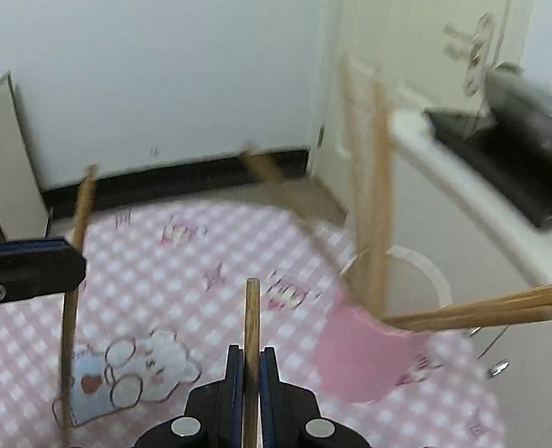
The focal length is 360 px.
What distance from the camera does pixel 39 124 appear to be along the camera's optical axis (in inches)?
51.17

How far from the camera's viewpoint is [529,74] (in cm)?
69.5

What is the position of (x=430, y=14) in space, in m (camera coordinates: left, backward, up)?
(-0.500, -0.954, 0.685)

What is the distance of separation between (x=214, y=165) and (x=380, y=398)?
162.1 centimetres

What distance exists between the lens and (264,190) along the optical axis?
1.781 meters

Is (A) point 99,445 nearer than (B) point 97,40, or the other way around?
(A) point 99,445

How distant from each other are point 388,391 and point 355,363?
6.5cm

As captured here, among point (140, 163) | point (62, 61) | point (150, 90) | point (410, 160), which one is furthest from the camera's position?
point (140, 163)

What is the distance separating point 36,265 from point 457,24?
116.0 cm

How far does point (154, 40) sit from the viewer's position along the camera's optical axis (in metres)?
1.309

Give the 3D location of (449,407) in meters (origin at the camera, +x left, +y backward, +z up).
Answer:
(-0.163, -0.274, -0.161)

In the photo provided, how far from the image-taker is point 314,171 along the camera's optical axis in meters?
1.912

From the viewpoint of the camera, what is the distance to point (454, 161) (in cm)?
51.3

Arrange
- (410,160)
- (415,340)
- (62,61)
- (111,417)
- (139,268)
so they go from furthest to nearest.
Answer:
(62,61), (410,160), (139,268), (111,417), (415,340)

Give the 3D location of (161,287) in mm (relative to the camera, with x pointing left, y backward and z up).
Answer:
(117, -356, -64)

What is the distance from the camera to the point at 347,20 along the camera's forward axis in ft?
4.498

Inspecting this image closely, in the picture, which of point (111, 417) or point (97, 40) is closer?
point (111, 417)

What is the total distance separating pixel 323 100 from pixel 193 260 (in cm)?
150.4

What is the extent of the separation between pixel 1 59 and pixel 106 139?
2.070ft

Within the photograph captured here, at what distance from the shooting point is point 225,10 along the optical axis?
1336 mm

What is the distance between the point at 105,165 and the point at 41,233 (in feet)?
1.445

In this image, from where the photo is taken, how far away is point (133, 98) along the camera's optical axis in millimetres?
1429

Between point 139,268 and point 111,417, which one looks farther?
point 139,268
